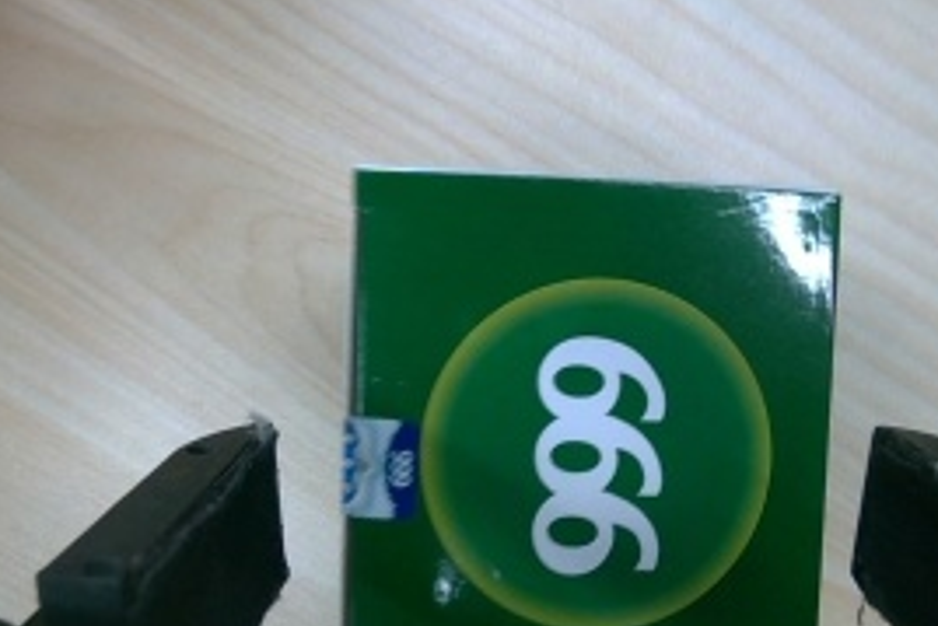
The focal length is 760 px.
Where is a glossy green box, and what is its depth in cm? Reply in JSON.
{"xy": [596, 316], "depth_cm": 11.6}
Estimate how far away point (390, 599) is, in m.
0.117
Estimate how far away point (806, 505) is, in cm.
11.9
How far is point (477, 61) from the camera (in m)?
0.188
